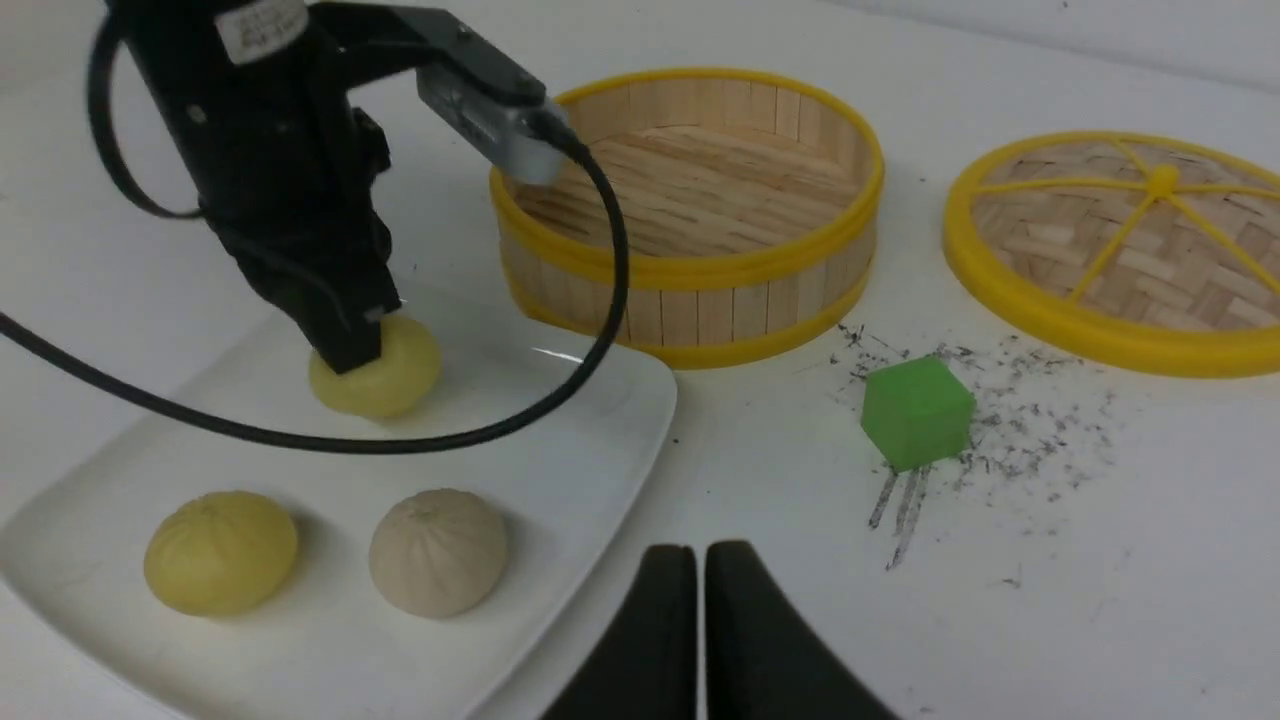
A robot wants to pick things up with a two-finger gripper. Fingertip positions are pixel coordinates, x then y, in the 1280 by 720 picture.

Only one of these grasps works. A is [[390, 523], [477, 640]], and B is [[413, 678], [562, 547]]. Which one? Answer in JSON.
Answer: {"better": "A", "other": "slips"}

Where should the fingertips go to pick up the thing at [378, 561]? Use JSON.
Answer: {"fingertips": [[350, 605], [533, 535]]}

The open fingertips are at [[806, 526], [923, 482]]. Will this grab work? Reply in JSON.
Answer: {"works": false, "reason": "misses"}

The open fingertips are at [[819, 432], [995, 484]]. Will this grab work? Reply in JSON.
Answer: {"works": false, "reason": "slips"}

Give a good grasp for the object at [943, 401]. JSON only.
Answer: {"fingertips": [[831, 399], [1003, 437]]}

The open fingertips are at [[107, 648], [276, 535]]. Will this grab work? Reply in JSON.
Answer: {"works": false, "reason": "finger_hits_object"}

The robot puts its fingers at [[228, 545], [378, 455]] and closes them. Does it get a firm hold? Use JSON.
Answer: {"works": false, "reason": "finger_hits_object"}

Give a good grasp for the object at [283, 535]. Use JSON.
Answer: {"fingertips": [[121, 621], [339, 531]]}

